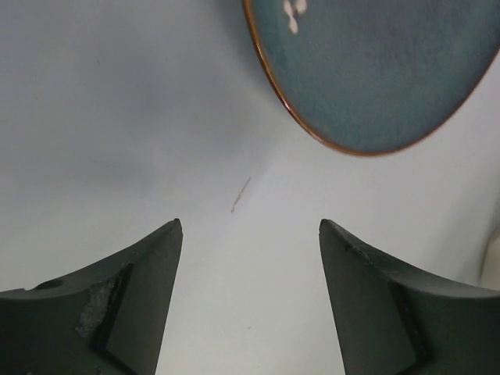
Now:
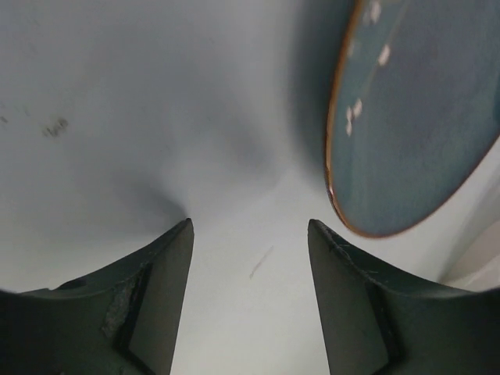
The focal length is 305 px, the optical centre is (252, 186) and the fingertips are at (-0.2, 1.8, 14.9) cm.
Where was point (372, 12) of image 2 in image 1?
out of view
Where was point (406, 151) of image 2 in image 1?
[388, 59]
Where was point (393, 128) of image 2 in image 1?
[362, 32]
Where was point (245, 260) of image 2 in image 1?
[223, 192]
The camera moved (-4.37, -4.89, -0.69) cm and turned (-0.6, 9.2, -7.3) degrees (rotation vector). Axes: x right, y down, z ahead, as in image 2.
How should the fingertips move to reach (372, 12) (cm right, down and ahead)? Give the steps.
Same point in image 1: out of view, so can't triangulate
Depth ≈ 14.0 cm
Right of the camera = (x − centre x) × depth / focal length = (372 − 252) × 14.0 / 305 = 5.5 cm
Down from the camera = (y − centre y) × depth / focal length = (12 − 186) × 14.0 / 305 = -8.0 cm
From the fingertips = (right, down, depth) − fingertips = (5.5, -8.0, 14.0) − (-0.2, 1.8, 14.9) = (5.7, -9.8, -0.9) cm
Is that point where the fingertips would close? no
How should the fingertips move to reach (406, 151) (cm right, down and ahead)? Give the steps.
Same point in image 1: (388, 59)
Lens distortion: small
With the camera's turn undone = (388, 59) rotated by (0.6, -9.2, 7.3) degrees = (347, 77)
Disparity in y = 77 − 151 = -74 px
Pixels from centre = 77 − 186 = -109 px
Depth = (focal length × move down − pixels from centre × move ahead) / disparity = (305 × (-4.89) − (-109) × (-0.69)) / (-74) = (-1491.45 − 75.21) / (-74) = -1566.66 / (-74) = 21.2 cm
Right of the camera = (x − centre x) × depth / focal length = (406 − 252) × 21.2 / 305 = 10.7 cm
Down from the camera = (y − centre y) × depth / focal length = (151 − 186) × 21.2 / 305 = -2.4 cm
From the fingertips = (right, down, depth) − fingertips = (10.7, -2.4, 21.2) − (-0.2, 1.8, 14.9) = (10.9, -4.2, 6.3) cm
Is that point where the fingertips would close? no
